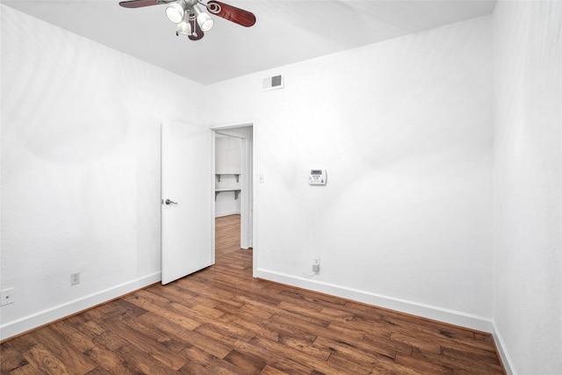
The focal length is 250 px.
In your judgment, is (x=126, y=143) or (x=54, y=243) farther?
(x=126, y=143)

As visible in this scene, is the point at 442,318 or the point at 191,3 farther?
the point at 442,318

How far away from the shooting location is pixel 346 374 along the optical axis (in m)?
1.69

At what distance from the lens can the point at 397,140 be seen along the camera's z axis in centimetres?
248

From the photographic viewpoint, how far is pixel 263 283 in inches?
126

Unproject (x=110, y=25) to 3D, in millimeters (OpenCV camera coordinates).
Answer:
(-1542, -1467, 2295)

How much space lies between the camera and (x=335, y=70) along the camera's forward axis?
2.80 metres

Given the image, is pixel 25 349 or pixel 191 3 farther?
pixel 25 349

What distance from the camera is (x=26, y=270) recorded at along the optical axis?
85.0 inches

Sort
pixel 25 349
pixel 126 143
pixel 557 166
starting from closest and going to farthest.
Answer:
pixel 557 166 → pixel 25 349 → pixel 126 143

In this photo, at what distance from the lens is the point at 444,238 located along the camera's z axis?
2.30 m

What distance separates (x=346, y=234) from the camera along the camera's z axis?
2.76 metres

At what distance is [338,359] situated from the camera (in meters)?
1.83

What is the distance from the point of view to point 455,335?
2.12 meters

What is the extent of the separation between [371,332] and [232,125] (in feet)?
9.46

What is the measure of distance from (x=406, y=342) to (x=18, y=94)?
3.74 meters

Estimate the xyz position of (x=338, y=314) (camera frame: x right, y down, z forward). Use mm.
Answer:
(553, 1225, 2445)

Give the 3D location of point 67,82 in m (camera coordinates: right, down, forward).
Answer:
(-2.00, -0.99, 2.38)

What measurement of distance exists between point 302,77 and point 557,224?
2.57 meters

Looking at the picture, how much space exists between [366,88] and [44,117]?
302 centimetres

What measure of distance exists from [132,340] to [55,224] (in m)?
1.27

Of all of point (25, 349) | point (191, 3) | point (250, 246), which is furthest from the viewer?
point (250, 246)

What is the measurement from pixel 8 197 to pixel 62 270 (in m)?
0.78
